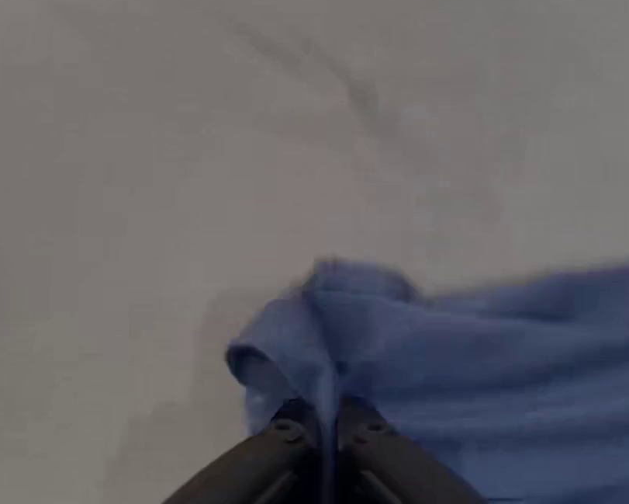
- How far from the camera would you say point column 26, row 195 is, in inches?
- The camera is 7.7 in from point column 26, row 195.
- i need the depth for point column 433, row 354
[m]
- Approximately 0.139 m.
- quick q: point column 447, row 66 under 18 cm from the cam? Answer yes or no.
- No
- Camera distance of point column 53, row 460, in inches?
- 5.6 in, roughly.
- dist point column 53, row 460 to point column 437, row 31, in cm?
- approx 30.2 cm
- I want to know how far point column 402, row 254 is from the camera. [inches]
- Approximately 7.1 in.
